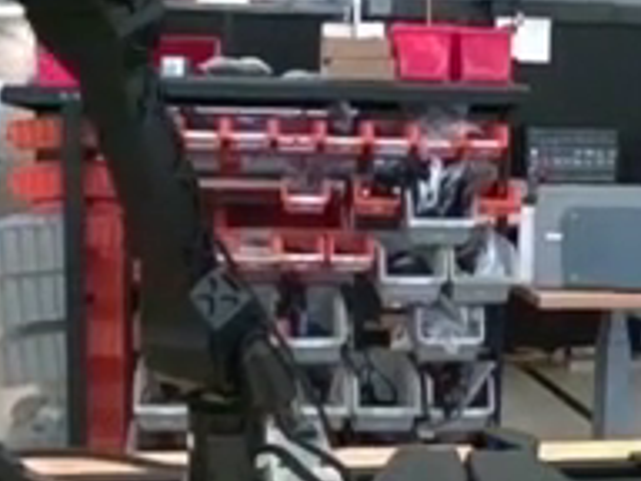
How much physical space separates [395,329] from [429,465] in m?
2.199

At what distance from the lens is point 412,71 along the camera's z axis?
2352 mm

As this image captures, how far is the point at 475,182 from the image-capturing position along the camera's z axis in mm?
2294

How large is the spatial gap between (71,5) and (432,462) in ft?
1.858

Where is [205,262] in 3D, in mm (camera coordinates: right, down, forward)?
(-74, 15, 709)

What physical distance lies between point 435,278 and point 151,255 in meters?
1.575

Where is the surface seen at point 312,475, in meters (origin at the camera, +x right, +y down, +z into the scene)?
(-0.005, 0.163, 0.742)

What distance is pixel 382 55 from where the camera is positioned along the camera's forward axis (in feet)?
7.730

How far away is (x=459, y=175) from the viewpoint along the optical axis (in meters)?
2.275

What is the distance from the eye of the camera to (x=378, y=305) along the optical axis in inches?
89.63

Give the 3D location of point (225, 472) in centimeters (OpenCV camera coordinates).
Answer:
(-6.5, 15.9, 73.7)

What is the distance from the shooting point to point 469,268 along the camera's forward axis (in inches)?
90.33

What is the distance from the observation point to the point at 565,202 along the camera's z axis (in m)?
2.305

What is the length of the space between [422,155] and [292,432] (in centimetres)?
156.4

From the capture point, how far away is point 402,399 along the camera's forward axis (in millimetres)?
2287

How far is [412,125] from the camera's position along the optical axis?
2294 millimetres
